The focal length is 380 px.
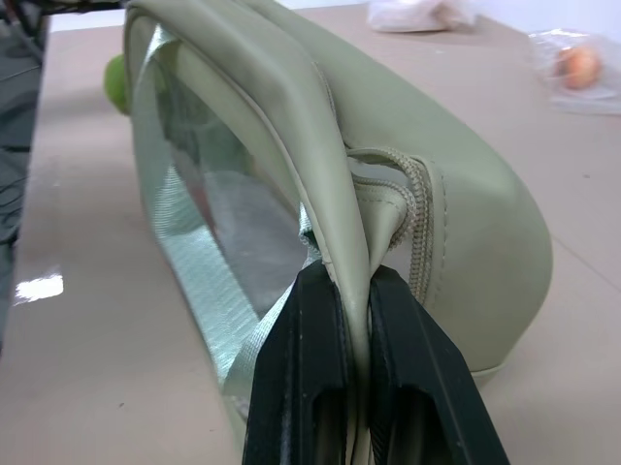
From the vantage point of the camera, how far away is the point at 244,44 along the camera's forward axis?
0.11 m

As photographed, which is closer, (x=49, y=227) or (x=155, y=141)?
(x=155, y=141)

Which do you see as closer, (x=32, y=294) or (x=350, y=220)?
(x=350, y=220)

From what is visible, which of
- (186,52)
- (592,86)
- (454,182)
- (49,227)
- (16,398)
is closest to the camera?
(454,182)

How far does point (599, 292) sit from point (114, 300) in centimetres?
31.4

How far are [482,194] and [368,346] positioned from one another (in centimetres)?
5.3

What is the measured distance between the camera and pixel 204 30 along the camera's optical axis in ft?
0.38

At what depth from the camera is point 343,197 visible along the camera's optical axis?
0.08 metres

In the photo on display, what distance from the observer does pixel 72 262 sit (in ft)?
0.88

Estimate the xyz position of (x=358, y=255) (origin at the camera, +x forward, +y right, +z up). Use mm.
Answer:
(77, 10, -5)

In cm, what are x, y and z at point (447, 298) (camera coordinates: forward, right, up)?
(10.3, 3.8, -1.8)

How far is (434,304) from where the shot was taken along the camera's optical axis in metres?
0.10

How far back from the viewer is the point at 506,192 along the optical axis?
10.0 cm

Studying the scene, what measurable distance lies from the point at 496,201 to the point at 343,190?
44 millimetres

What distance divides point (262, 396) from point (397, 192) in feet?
0.18

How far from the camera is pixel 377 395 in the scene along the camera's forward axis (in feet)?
0.21

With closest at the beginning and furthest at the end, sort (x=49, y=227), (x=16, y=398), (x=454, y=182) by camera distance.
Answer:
(x=454, y=182) → (x=16, y=398) → (x=49, y=227)

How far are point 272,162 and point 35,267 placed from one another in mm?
244

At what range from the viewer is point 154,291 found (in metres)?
0.25

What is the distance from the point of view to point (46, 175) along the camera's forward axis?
0.35 meters

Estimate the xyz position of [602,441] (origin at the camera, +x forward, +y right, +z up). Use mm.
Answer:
(180, 139, -99)

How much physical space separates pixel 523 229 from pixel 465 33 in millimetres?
644

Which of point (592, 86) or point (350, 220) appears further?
point (592, 86)
